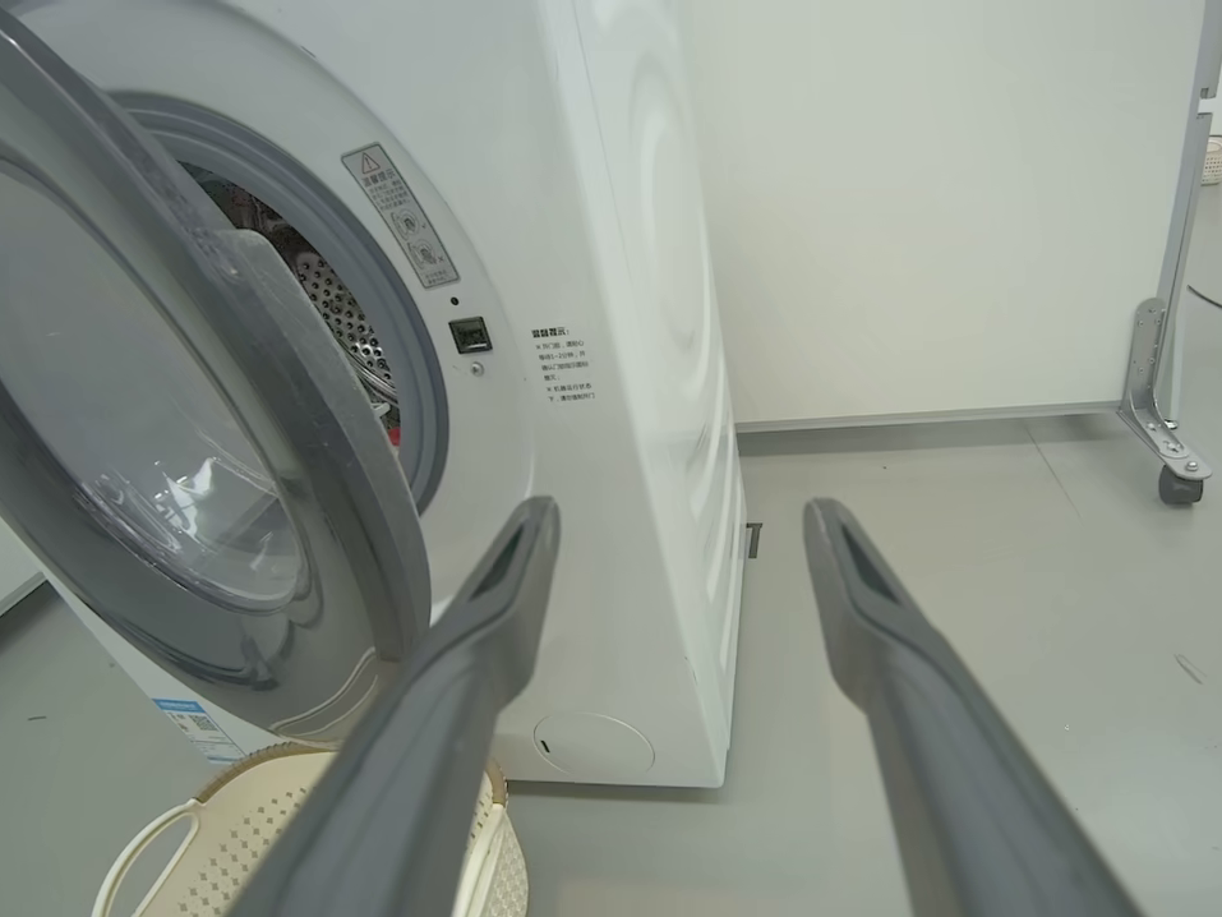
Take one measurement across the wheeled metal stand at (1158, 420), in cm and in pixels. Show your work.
Physical size: about 25.0 cm
Edges: (1135, 323), (1179, 504)
Size in pixels = sqrt((1179 - 1135)^2 + (504 - 323)^2) = 186 px
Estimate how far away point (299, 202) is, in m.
0.336
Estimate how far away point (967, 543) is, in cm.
81.0
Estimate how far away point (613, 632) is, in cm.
46.5
